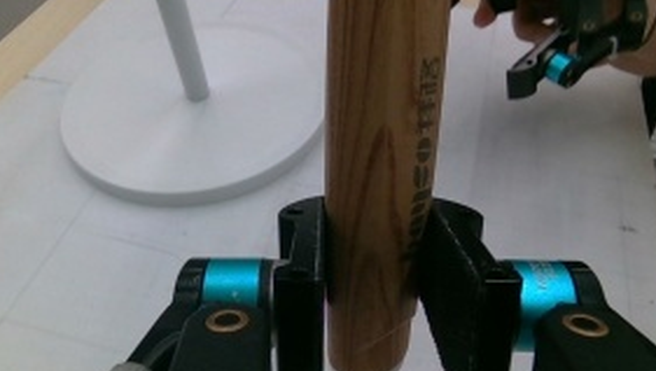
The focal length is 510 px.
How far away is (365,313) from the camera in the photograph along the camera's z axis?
97 mm

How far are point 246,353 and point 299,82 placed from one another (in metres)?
0.359

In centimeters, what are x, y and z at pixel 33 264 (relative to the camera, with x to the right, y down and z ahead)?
(-18.4, 5.0, 31.2)

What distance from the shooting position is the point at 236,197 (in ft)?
1.131

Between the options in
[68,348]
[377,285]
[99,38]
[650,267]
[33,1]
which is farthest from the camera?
[33,1]

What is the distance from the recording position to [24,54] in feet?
1.605

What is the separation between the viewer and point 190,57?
0.368 meters

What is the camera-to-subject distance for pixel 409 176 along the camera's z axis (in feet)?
0.281

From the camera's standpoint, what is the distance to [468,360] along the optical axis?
76 millimetres

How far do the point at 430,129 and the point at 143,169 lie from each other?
298mm

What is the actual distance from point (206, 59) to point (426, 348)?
0.971 ft

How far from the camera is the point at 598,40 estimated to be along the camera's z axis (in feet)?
0.886

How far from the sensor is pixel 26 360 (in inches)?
10.63

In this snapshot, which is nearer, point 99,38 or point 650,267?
point 650,267

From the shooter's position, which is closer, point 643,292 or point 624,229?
point 643,292

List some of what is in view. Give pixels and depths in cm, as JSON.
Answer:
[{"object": "handle", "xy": [381, 113], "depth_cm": 8.2}]

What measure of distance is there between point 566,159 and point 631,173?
0.144ft

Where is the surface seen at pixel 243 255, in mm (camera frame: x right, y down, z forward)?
(-52, 44, 312)
